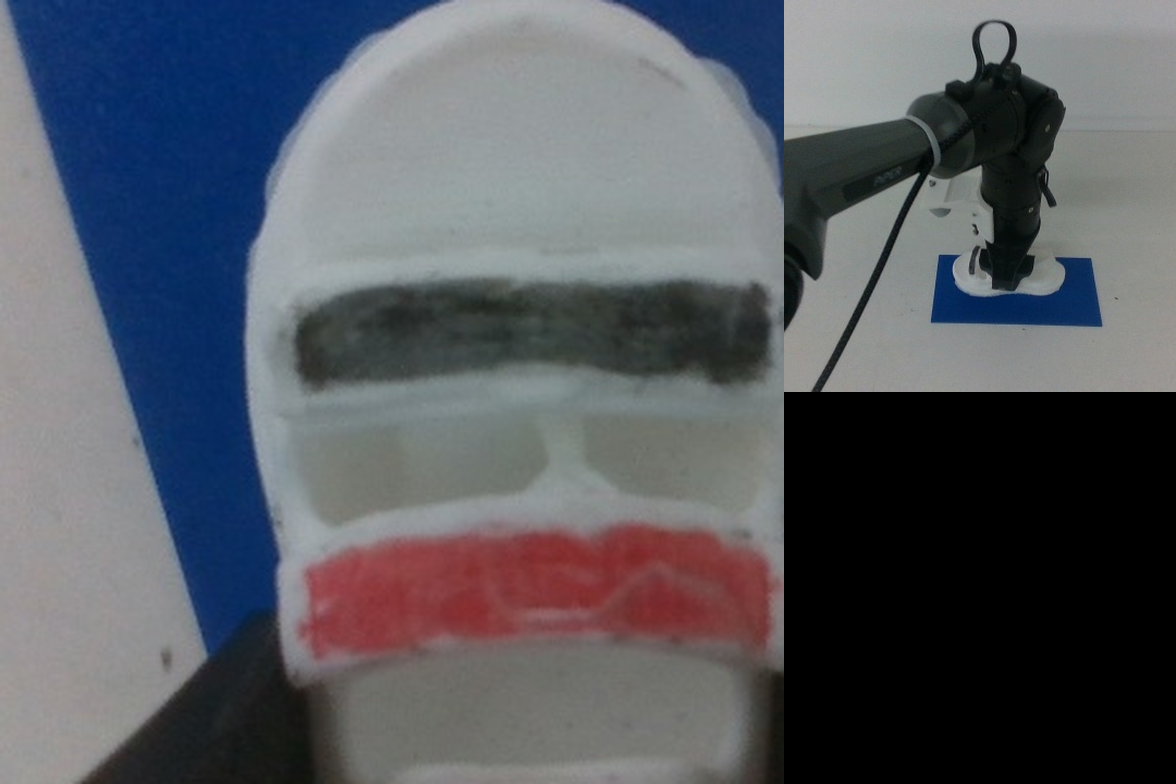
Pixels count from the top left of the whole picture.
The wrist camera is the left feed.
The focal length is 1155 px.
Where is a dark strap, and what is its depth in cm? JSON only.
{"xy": [534, 338], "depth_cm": 9.3}
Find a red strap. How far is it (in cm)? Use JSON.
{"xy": [540, 599], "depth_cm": 8.9}
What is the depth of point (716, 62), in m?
0.15
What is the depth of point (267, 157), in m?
0.14
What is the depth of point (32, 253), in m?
0.14
